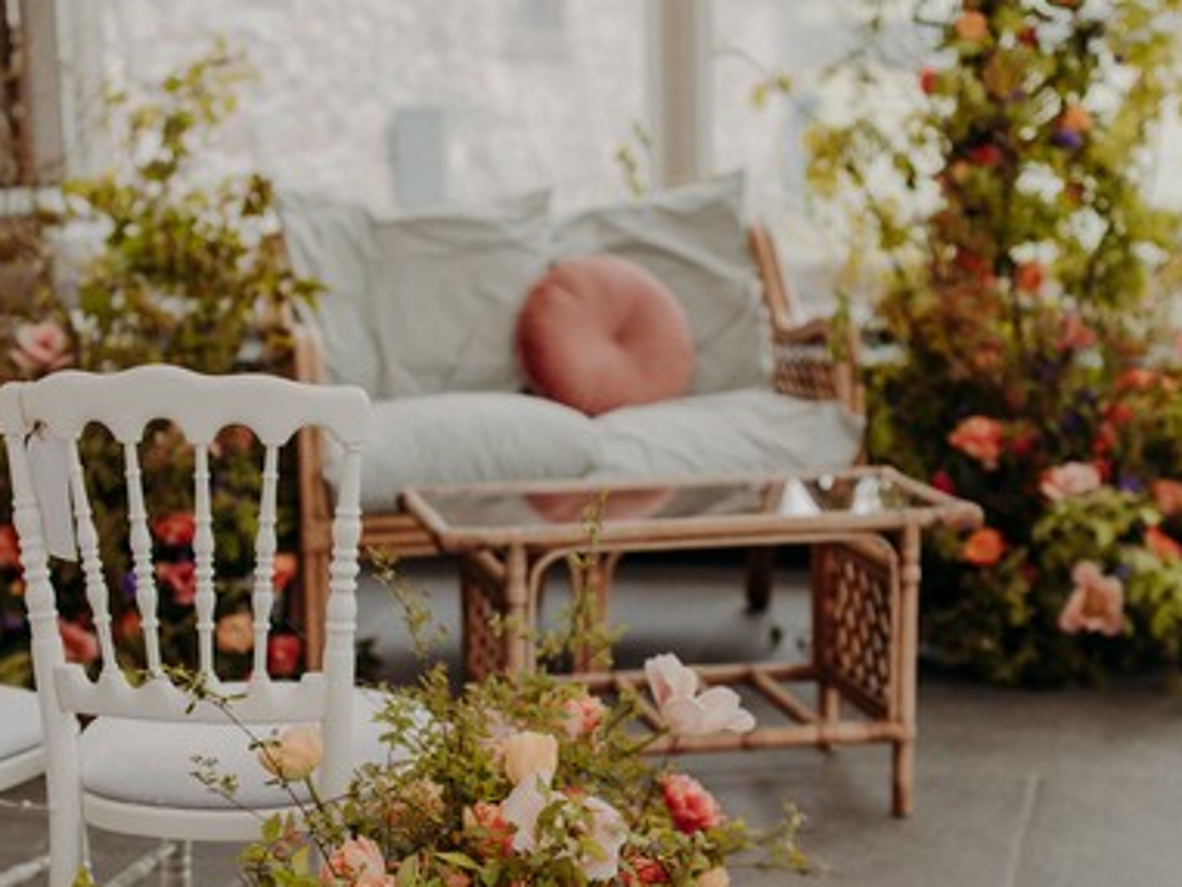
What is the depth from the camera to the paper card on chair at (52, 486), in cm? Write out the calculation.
Edges: (47, 432), (53, 557)
Actual size across the view: about 12.4 cm
Size in pixels = sqrt((53 - 47)^2 + (557 - 432)^2) = 125 px
Focal length: about 2570 px
Distance = focal length * actual size / size in pixels = 2570 * 12.4 / 125 = 254.9 cm
